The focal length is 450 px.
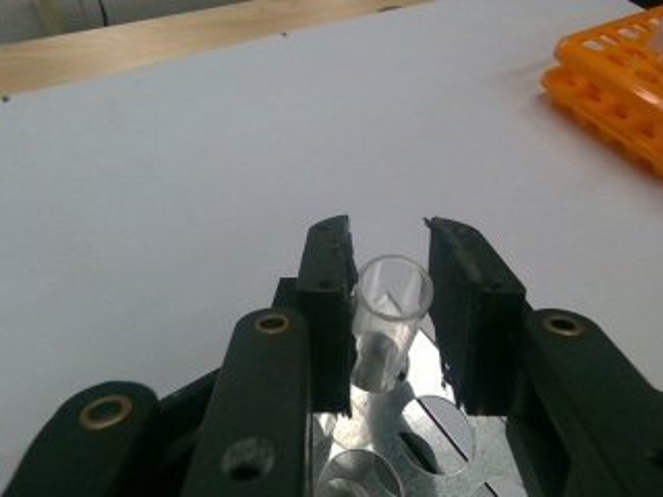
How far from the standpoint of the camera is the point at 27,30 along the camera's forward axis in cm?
157.4

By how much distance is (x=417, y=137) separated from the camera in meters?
0.298

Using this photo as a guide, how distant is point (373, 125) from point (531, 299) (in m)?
0.151

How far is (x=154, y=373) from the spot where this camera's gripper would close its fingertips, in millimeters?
118

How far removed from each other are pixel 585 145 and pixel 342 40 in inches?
8.07

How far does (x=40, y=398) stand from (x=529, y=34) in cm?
46.0

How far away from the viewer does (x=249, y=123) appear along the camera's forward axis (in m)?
0.288

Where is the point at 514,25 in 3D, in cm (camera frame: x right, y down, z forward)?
(17.5, -21.2, 42.0)

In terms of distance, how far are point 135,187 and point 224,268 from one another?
7.4 cm

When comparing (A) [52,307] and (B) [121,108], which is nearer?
(A) [52,307]

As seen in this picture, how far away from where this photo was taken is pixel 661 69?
29.3cm

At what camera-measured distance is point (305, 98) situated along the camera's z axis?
31.2 cm

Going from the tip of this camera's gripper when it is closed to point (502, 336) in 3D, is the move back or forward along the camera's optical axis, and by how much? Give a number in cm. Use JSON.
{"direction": "back", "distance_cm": 3.7}

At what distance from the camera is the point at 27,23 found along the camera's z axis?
5.249ft

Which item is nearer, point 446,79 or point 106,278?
point 106,278

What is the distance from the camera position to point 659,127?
0.272 meters

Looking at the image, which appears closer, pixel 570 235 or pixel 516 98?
pixel 570 235

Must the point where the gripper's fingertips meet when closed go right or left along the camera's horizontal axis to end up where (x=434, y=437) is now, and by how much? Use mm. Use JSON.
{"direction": "right", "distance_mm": 26}

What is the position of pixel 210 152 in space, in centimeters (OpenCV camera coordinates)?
(-7.2, -5.7, 26.8)

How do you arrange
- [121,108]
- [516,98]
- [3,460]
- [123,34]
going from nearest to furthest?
[3,460]
[121,108]
[516,98]
[123,34]

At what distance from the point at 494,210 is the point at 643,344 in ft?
0.334

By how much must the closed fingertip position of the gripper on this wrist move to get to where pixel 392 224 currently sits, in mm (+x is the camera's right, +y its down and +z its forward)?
(20, -19, 135)

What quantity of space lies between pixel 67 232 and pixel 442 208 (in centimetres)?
19.7

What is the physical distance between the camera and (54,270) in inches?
8.15

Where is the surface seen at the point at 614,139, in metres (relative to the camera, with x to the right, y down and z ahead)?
(0.201, -0.077, 0.312)

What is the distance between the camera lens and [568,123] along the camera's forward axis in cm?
32.7

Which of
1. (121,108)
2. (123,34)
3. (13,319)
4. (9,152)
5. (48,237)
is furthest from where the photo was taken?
(123,34)
